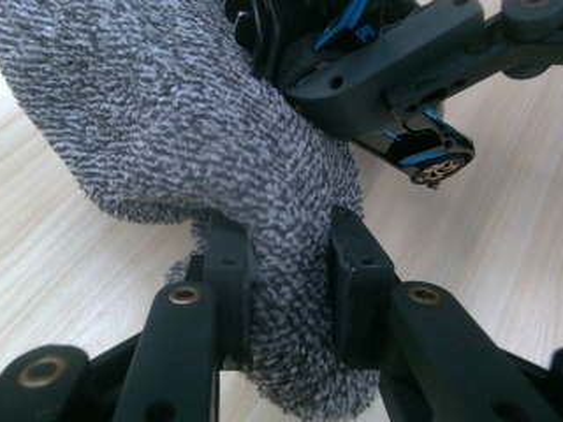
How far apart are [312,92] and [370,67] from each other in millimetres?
23

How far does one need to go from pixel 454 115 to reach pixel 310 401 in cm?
22.0

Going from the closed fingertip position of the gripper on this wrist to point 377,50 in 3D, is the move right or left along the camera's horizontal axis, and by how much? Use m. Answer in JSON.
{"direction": "right", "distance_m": 0.026}

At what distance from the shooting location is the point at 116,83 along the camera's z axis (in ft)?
0.288

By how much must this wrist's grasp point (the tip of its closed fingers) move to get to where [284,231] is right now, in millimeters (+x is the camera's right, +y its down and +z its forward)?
(1, -2, -28)

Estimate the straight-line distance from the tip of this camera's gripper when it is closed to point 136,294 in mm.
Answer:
91

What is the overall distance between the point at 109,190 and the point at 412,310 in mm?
74

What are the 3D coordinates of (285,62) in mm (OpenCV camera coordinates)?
(1, -38, 97)

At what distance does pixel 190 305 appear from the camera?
6.6cm

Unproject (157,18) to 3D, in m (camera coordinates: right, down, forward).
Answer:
(-0.030, -0.046, 0.088)

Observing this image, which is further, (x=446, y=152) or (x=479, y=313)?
(x=479, y=313)

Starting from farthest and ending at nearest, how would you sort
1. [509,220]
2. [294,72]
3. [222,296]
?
[509,220] > [294,72] > [222,296]

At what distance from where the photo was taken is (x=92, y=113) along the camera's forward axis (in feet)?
0.295

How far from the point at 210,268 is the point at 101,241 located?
4.83 inches

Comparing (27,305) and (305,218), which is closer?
(305,218)

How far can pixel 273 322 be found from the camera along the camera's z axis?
84 millimetres

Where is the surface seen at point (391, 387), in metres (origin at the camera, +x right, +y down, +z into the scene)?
(0.020, 0.033, 0.072)

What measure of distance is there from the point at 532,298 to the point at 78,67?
0.765 ft

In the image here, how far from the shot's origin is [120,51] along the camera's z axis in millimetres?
86

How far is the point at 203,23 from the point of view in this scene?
0.295 feet

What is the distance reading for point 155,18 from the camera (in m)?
0.088

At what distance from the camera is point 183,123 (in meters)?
0.084

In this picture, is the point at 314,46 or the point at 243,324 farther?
the point at 314,46

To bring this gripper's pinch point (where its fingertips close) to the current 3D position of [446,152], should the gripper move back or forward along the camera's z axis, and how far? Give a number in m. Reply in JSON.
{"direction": "forward", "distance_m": 0.032}

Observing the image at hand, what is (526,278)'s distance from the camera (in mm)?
216

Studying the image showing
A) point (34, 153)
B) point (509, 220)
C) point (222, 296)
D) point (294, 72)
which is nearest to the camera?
point (222, 296)

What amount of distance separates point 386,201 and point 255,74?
0.141 metres
